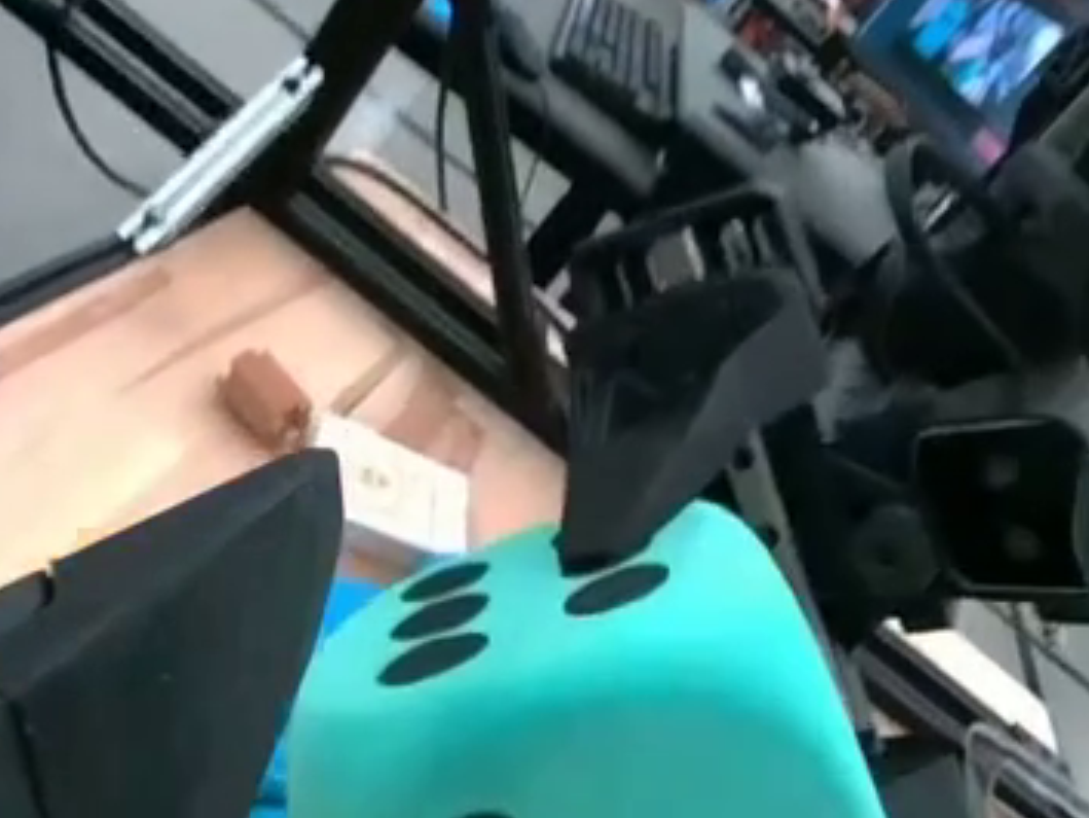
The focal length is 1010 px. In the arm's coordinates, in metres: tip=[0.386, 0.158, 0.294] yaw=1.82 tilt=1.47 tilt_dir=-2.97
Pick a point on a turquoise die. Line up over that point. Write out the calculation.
Turquoise die: at (563, 723)
Where the gripper would land: (503, 704)
Offset right in the image ≈ 0.007 m
Offset up in the image ≈ -0.002 m
Image right, in the arm's axes = (cos(yaw), sin(yaw)) = (cos(1.82), sin(1.82)) = (-0.247, 0.969)
Image up, in the arm's axes = (-sin(yaw), cos(yaw)) = (-0.969, -0.247)
Move = offset right · image right + offset up · image up = 0.007 · (-0.247, 0.969) + (-0.002) · (-0.969, -0.247) = (0.000, 0.007) m
New position = tip + move = (0.386, 0.158) + (0.000, 0.007) = (0.386, 0.165) m
Length of the move = √(0.000² + 0.007²) = 0.007 m
Lined up to begin with (within 0.02 m)? 0.007 < 0.02, so yes
